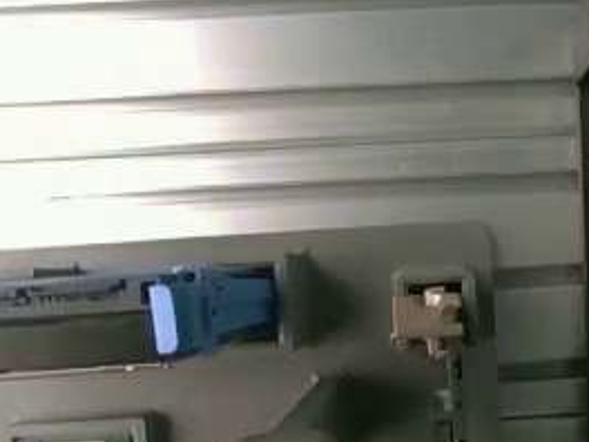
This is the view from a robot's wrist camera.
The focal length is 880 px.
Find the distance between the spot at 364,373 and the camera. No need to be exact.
Roughly 14 in.
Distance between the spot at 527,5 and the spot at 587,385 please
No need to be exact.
roughly 6 in
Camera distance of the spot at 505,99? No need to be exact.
14 in.
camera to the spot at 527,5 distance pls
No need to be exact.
Around 14 in.
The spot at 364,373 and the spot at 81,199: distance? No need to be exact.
About 5 in apart.
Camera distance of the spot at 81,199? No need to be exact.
That's 15 in.
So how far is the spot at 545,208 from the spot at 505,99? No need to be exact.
It's about 2 in.
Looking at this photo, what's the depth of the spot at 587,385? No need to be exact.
About 14 in.
